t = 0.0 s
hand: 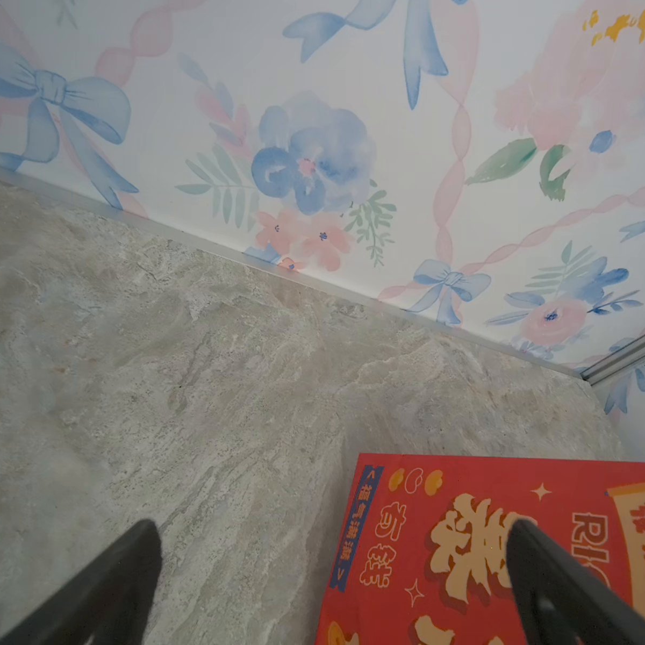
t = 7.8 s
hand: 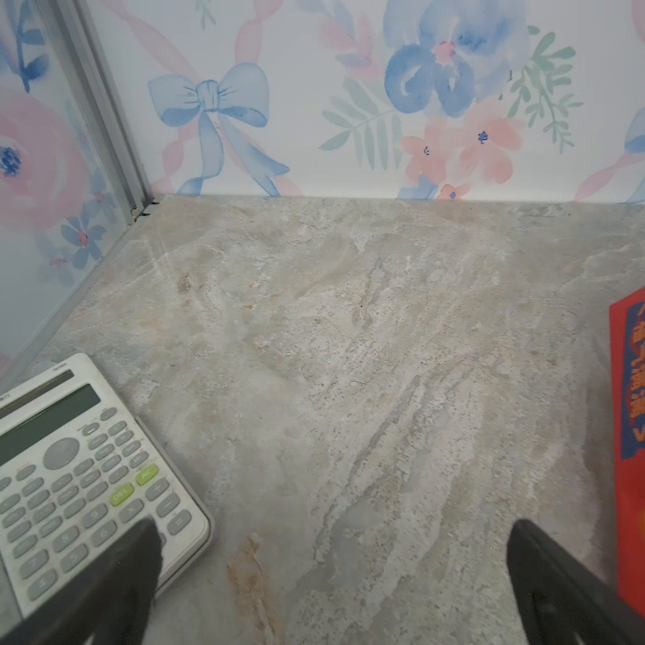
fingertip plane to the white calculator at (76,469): 0.088 meters
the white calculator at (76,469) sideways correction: Left by 0.143 meters
